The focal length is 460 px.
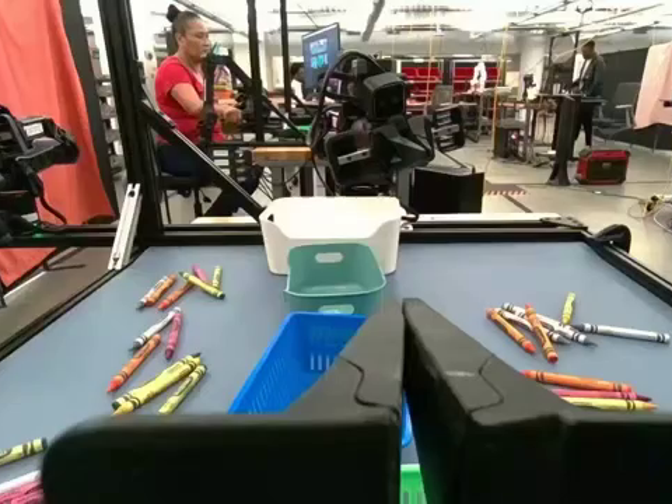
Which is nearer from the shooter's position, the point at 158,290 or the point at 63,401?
the point at 63,401

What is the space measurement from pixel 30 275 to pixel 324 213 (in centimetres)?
294.9

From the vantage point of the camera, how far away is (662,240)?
342.4 centimetres

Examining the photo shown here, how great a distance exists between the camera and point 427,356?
3.04 inches

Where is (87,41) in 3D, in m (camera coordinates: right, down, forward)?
(-1.738, -1.477, 3.235)

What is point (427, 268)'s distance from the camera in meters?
0.65

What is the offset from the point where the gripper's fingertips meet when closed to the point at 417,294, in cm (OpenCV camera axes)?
(8.8, 3.5, 45.7)

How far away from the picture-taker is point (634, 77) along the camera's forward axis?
442.8 cm

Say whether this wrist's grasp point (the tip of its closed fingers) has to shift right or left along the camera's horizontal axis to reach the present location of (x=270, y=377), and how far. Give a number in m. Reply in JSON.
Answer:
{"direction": "left", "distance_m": 0.064}

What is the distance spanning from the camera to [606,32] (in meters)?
4.39

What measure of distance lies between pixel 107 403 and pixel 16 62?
312.4 cm

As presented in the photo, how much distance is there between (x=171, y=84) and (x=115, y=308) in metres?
1.88

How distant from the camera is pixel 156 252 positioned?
75.0cm

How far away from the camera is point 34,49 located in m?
2.85

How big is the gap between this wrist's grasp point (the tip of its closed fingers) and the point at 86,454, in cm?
8.1

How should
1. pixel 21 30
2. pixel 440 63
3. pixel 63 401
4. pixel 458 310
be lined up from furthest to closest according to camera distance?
pixel 440 63
pixel 21 30
pixel 458 310
pixel 63 401

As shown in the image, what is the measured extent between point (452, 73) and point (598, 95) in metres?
1.56

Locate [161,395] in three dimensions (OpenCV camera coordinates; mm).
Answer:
(-147, 122, 391)

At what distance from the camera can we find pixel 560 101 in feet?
15.49

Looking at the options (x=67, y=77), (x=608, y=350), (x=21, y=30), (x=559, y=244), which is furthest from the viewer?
(x=67, y=77)

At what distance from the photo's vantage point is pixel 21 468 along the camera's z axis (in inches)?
12.61

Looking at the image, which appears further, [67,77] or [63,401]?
[67,77]

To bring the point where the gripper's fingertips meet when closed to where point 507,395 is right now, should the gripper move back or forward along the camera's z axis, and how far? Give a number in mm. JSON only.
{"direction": "back", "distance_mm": 47}

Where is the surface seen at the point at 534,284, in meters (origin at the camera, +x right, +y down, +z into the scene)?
(0.259, 0.043, 0.581)

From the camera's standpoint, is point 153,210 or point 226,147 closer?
point 153,210

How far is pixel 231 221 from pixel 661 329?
675 millimetres

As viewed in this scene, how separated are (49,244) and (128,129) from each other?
261 millimetres
